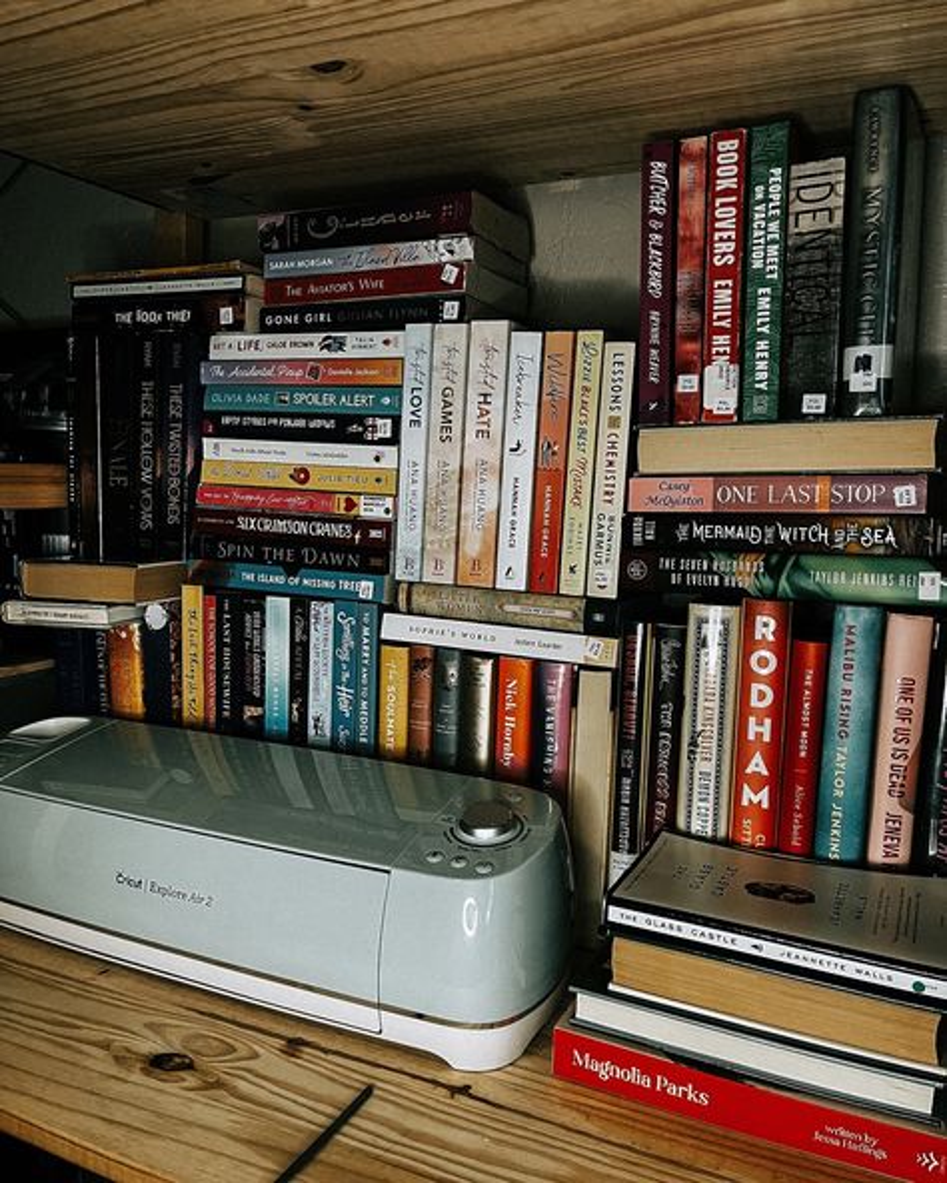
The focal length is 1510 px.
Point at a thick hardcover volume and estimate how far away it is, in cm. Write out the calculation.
Pixel: (884, 250)
Endpoints: (876, 414), (892, 86)
Size in the image = √((892 − 876)² + (414 − 86)²) = 328 px
Real size ≈ 22.3 cm
Distance = focal length × real size ÷ size in the image = 1510 × 22.3 ÷ 328 = 102.7 cm
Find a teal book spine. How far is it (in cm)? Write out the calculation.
Pixel: (764, 272)
Endpoints: (756, 420), (772, 124)
Size in the image = √((772 − 756)² + (420 − 124)²) = 296 px
Real size ≈ 20.8 cm
Distance = focal length × real size ÷ size in the image = 1510 × 20.8 ÷ 296 = 106.1 cm
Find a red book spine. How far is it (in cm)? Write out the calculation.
Pixel: (724, 274)
Endpoints: (720, 422), (728, 130)
Size in the image = √((728 − 720)² + (422 − 130)²) = 292 px
Real size ≈ 20.7 cm
Distance = focal length × real size ÷ size in the image = 1510 × 20.7 ÷ 292 = 107.0 cm
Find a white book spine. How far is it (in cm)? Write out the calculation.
Pixel: (580, 462)
Endpoints: (570, 594), (590, 330)
Size in the image = √((590 − 570)² + (594 − 330)²) = 265 px
Real size ≈ 19.7 cm
Distance = focal length × real size ÷ size in the image = 1510 × 19.7 ÷ 265 = 112.3 cm
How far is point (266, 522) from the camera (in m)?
1.239
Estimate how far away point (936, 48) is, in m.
0.973
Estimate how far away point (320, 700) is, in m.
1.223
